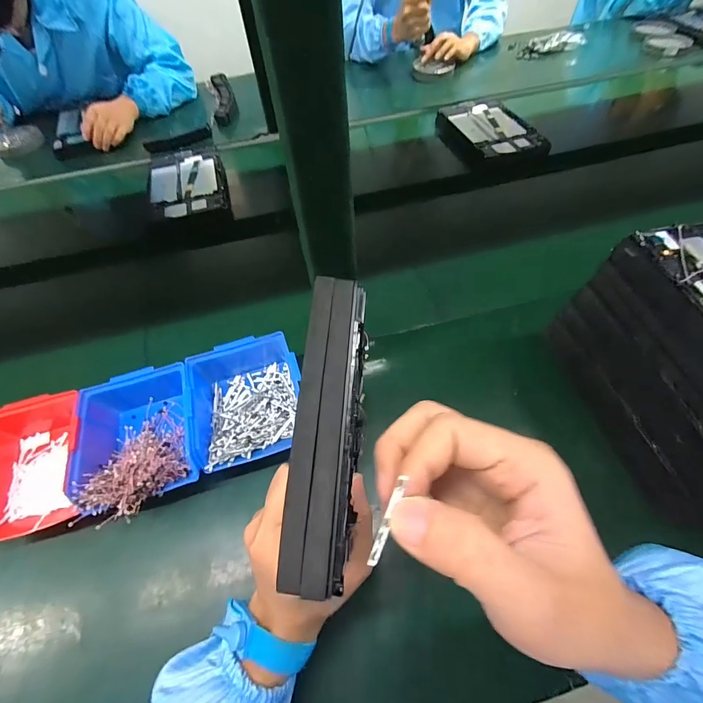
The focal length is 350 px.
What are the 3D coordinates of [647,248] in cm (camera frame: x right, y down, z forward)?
(27.2, -9.4, 32.1)

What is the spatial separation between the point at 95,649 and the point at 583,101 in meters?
2.073

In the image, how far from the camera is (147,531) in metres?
0.381

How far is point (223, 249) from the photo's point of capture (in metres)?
0.734

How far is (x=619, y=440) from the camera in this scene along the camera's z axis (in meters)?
0.400

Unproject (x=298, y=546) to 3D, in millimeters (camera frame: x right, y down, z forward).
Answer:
(-22, 83, 149)

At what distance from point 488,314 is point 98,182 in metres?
1.143

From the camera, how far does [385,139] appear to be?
1163mm

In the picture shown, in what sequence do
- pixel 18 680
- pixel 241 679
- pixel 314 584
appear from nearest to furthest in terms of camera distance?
pixel 314 584
pixel 241 679
pixel 18 680

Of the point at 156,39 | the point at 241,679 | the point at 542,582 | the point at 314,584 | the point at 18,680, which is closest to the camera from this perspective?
the point at 542,582

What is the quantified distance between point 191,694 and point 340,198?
35.8cm

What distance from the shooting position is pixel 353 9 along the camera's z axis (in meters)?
1.001

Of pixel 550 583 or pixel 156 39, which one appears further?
pixel 156 39

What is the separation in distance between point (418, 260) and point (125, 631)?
0.756 metres

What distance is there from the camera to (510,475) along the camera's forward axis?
0.148 meters

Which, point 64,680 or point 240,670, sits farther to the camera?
point 64,680

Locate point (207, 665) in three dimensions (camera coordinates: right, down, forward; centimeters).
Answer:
(-10.2, 22.3, 24.9)

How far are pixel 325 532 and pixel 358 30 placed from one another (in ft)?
4.229

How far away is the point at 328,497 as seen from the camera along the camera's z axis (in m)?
0.156

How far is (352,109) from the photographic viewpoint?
1.151 meters

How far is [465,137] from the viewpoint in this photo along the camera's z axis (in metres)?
0.767

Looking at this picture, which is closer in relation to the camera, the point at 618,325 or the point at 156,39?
the point at 618,325

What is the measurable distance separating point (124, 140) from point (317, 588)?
1.073 meters
